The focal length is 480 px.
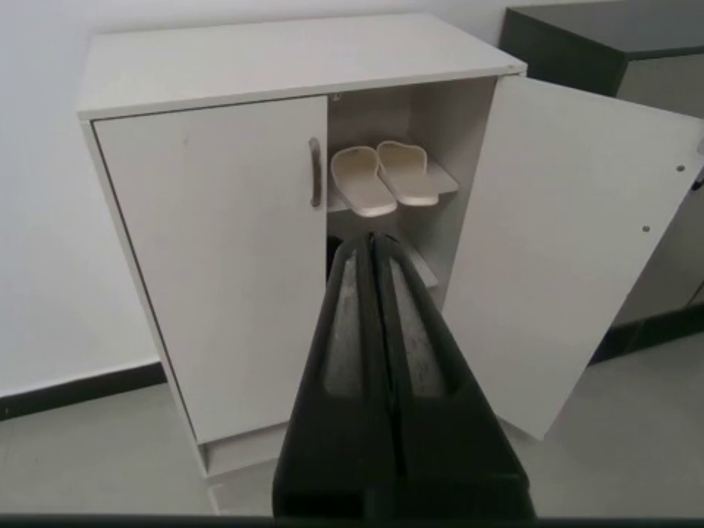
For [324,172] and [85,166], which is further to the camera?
[85,166]

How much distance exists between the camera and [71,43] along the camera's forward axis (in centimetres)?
68.5

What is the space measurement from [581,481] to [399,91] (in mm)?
907

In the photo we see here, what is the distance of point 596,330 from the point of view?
29.01 inches

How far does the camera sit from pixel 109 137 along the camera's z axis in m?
0.487

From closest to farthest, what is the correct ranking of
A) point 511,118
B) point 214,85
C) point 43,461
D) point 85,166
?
point 214,85 < point 511,118 < point 85,166 < point 43,461

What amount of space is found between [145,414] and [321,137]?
0.861 meters

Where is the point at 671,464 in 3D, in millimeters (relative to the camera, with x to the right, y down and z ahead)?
(718, 452, 1111)

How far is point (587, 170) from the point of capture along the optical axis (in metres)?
0.635

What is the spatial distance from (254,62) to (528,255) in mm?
481

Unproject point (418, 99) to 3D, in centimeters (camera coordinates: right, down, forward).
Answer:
(12.1, -30.3, 89.7)

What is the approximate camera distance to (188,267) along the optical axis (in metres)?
0.624

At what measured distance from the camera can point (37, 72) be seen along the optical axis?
2.273 ft

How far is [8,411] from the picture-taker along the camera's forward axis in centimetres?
106.3

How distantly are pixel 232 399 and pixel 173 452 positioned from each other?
335mm

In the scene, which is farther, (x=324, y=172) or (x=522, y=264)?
(x=522, y=264)

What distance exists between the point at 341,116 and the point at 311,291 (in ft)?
1.184

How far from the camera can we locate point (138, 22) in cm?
69.8

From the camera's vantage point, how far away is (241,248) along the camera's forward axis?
2.088 ft

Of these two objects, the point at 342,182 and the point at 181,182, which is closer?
the point at 181,182

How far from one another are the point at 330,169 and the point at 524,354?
462 millimetres

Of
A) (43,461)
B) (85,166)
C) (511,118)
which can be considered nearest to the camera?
(511,118)

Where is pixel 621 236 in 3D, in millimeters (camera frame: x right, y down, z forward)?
(354, -36, 652)
